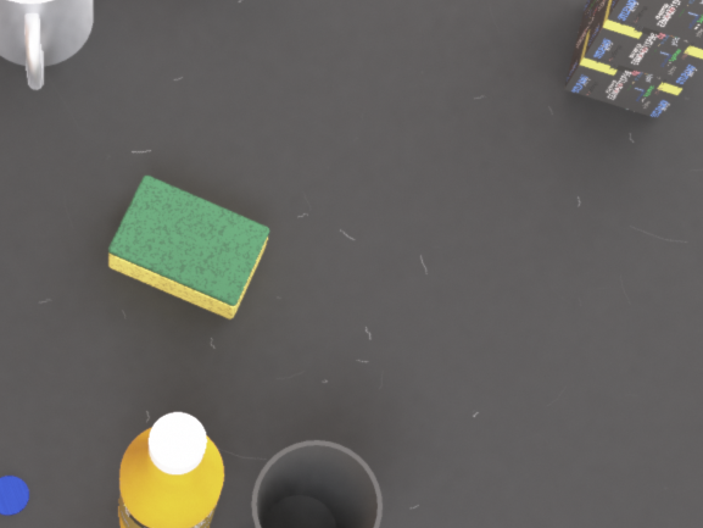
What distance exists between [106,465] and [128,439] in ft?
0.073

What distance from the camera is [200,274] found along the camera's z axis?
1.149 metres

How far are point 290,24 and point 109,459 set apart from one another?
0.342m

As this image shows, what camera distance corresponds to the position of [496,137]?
1.249 m

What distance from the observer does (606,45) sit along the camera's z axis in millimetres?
1189

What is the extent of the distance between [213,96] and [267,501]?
0.981 ft

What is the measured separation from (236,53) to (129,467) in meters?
0.372

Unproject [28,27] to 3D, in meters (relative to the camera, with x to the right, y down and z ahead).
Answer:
(-0.210, -0.154, 1.134)

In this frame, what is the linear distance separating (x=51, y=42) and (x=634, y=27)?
0.396 metres

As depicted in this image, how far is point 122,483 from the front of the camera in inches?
39.24

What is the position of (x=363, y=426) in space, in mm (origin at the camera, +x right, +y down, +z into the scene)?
(8, 110, 1170)

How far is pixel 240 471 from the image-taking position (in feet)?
3.773

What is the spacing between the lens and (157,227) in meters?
1.156

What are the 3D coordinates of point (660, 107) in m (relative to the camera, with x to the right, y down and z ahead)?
(0.225, -0.114, 1.253)

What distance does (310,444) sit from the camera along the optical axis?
3.449 feet

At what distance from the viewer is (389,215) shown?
4.001 ft

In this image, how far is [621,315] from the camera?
121.9cm
